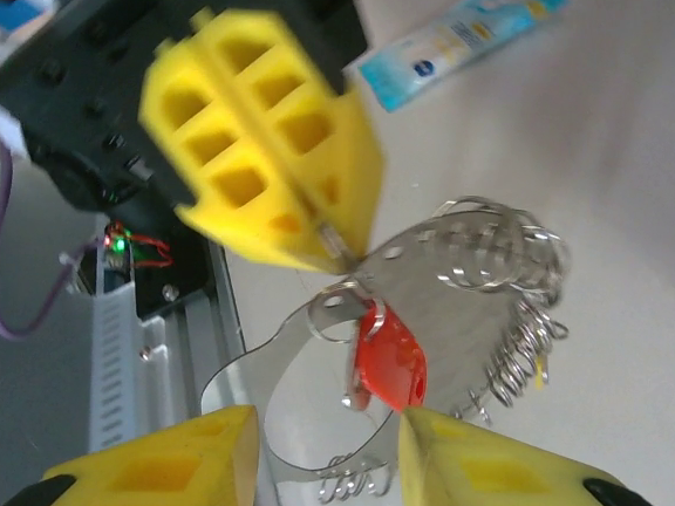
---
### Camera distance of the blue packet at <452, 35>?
~42.7 cm.

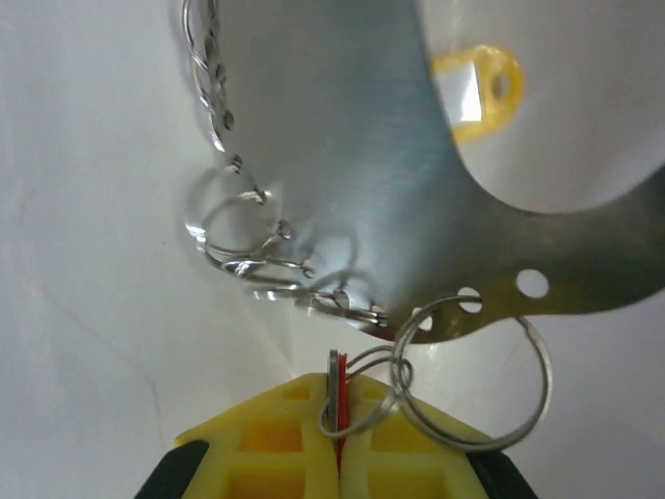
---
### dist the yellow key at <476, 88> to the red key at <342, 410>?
~8.8 cm.

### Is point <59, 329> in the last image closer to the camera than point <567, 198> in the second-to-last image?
Yes.

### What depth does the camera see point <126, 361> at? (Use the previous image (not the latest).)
~35.3 cm.

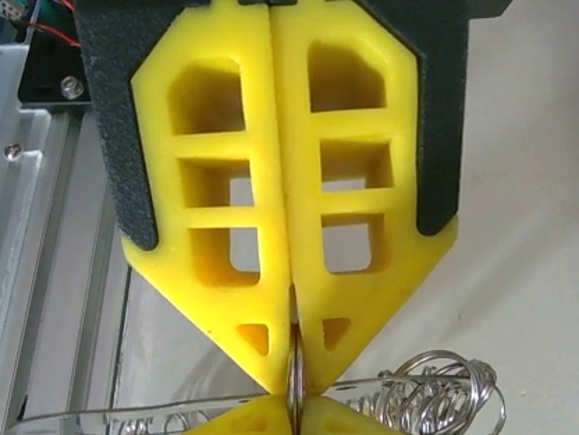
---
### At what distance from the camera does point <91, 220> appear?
~29.8 cm.

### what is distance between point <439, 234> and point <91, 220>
~25.2 cm.

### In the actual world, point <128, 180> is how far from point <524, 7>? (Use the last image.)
~34.4 cm.

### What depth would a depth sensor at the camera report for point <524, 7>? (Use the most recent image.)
~34.9 cm.

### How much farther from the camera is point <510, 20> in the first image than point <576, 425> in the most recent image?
16.7 cm.

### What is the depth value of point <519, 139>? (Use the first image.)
~35.0 cm.

